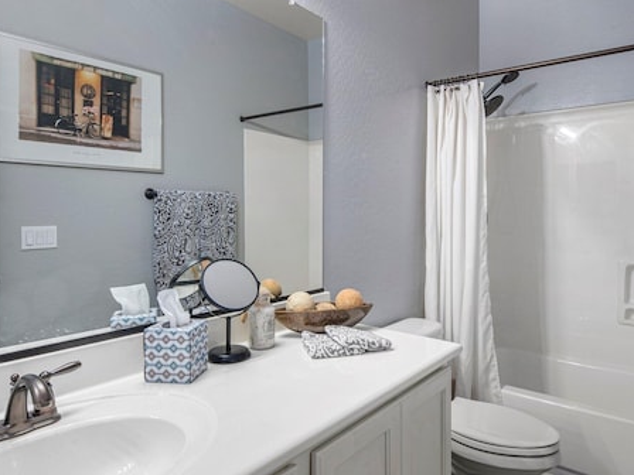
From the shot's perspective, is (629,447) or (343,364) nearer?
(343,364)

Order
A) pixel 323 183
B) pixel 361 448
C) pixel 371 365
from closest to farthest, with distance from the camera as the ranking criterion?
pixel 361 448, pixel 371 365, pixel 323 183

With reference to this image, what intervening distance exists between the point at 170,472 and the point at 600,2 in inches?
122

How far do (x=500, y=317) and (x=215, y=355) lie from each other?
2.20 m

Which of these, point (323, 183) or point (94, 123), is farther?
point (323, 183)

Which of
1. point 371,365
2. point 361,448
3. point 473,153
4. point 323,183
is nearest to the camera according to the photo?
point 361,448

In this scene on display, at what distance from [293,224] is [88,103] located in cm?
74

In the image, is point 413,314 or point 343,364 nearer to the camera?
point 343,364

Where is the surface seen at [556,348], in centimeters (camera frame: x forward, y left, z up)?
(263, -144, -67)

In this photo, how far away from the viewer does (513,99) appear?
9.28ft

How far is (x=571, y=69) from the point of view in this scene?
8.55ft

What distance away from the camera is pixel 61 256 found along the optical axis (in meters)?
1.06

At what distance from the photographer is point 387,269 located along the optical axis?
2.08 meters

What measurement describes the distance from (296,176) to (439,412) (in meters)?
0.92

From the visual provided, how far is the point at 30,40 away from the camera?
3.31 ft

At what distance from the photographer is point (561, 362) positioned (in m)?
2.58

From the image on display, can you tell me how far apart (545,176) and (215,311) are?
7.27ft

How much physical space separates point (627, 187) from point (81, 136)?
2.60 meters

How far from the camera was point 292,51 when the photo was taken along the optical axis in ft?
5.37

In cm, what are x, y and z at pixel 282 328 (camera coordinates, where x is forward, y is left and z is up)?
(157, 11, -31)

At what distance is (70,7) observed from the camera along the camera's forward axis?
108 centimetres

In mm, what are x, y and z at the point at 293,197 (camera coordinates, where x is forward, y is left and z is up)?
(1652, 79, 141)

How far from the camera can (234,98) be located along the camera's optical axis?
143cm
